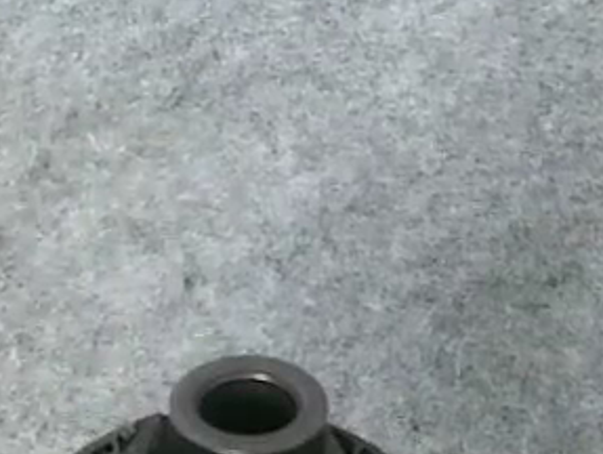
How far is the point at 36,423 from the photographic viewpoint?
11.09 inches

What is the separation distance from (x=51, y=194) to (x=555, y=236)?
6.42 inches

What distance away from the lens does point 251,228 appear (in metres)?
0.298

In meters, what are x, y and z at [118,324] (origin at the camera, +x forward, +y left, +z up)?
(0.291, 0.057, -0.030)

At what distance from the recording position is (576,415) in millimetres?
254

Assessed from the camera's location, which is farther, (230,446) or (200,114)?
(200,114)

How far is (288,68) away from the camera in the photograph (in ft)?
1.055

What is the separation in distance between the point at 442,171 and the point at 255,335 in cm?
7.7

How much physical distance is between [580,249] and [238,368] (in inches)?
6.87

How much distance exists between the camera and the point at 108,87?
0.332 metres

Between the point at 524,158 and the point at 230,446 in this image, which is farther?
the point at 524,158

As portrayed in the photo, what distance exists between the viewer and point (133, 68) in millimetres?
334

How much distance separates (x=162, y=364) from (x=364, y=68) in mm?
117

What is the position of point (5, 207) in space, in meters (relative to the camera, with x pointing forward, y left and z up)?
(0.318, 0.099, 0.007)

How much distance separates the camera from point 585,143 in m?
0.290

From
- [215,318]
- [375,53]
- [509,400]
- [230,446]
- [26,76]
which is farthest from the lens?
[26,76]

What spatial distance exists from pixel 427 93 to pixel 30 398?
0.157 meters

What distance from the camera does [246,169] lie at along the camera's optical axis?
1.008 ft

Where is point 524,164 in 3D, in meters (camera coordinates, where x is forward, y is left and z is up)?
(0.290, -0.068, 0.019)

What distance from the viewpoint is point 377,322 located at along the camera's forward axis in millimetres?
276

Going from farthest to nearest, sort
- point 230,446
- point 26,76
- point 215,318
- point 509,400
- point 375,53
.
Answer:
1. point 26,76
2. point 375,53
3. point 215,318
4. point 509,400
5. point 230,446

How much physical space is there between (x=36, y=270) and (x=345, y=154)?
0.348 feet
